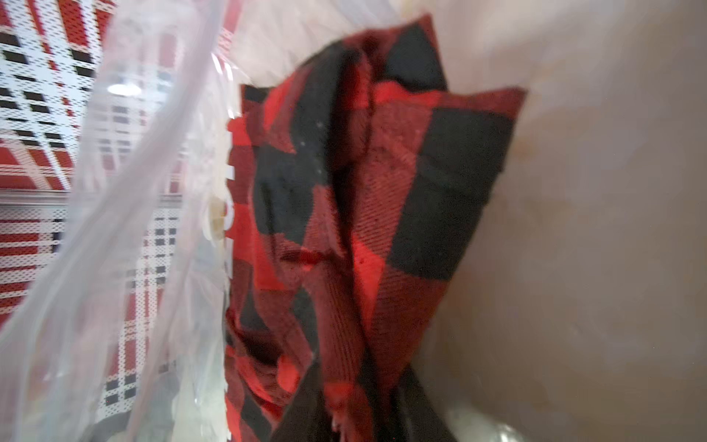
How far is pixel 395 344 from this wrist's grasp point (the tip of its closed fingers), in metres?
0.033

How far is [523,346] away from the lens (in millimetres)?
79

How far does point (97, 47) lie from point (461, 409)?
0.593 meters

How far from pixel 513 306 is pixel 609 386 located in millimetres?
26

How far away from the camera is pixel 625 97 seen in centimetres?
6.0

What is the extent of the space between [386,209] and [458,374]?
0.233ft

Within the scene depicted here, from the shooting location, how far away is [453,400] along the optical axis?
0.096 m

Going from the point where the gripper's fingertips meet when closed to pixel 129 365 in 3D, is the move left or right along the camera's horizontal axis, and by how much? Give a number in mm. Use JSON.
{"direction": "left", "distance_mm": 590}

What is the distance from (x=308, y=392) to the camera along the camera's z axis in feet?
0.219

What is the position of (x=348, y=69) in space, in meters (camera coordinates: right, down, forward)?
(-0.002, -0.038, 0.068)

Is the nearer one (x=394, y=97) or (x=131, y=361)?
(x=394, y=97)

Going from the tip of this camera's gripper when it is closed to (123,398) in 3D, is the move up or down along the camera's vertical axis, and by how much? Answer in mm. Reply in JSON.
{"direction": "down", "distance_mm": 366}

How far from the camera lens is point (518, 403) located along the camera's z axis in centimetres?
7.9

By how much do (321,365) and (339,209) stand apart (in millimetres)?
42

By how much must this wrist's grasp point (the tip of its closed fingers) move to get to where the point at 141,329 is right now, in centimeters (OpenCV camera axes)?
(-58.8, 23.7, 58.3)

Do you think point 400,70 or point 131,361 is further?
point 131,361

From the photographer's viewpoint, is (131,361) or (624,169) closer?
(624,169)

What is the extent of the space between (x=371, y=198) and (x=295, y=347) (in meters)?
0.061

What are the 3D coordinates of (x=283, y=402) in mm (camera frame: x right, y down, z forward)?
(-19, 46, 66)

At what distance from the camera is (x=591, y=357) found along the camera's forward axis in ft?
0.219

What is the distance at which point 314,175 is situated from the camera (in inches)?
3.09

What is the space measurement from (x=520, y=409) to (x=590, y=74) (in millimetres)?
94

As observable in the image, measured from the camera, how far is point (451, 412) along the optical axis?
0.316 feet

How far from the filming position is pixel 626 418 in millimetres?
62

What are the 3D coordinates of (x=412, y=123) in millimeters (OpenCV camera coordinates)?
(15, -22, 63)
